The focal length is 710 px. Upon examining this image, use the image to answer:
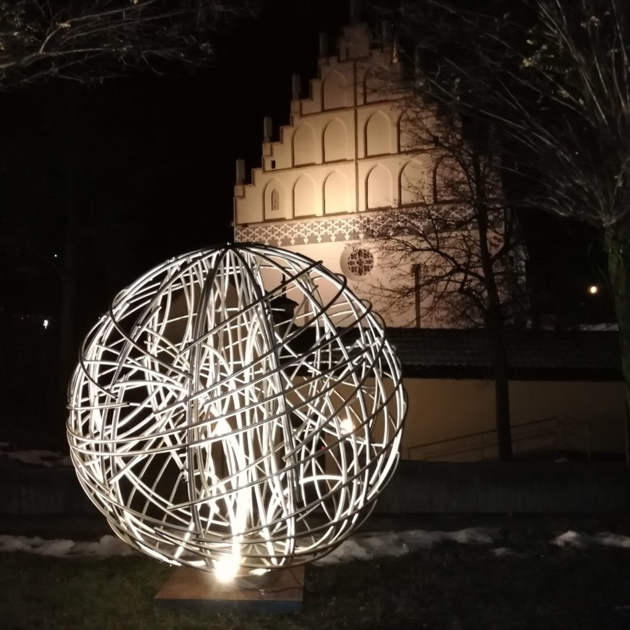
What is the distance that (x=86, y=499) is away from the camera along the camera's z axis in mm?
8891

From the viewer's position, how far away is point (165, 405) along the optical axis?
481cm

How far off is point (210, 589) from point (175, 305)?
5853 mm

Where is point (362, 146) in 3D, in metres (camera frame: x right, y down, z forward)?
(1.10, -3.90, 16.48)

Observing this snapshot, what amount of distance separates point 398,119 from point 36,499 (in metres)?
10.7

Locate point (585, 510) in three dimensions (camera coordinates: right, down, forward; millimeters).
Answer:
(3404, 2467, 8977)

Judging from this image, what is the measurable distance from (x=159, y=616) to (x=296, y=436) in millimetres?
1639

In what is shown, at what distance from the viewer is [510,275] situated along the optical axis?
458 inches

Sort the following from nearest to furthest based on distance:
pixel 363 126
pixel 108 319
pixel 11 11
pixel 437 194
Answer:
pixel 108 319
pixel 11 11
pixel 437 194
pixel 363 126

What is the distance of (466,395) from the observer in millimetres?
12500

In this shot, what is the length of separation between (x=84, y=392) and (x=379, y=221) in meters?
5.84

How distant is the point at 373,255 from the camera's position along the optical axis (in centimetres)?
1573

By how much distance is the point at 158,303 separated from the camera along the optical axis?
519cm

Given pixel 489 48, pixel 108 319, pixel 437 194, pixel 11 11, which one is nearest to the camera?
pixel 108 319

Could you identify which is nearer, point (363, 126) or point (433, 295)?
point (433, 295)

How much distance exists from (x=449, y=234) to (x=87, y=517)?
7023 millimetres

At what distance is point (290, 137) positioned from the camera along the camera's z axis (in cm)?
1752

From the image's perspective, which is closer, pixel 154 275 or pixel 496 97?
pixel 154 275

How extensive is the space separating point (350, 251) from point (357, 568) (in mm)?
10347

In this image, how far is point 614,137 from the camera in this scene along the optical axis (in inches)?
304

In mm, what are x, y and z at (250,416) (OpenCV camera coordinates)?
(-601, 937, 6605)

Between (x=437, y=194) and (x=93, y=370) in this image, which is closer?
(x=93, y=370)

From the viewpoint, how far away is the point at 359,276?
15.9m
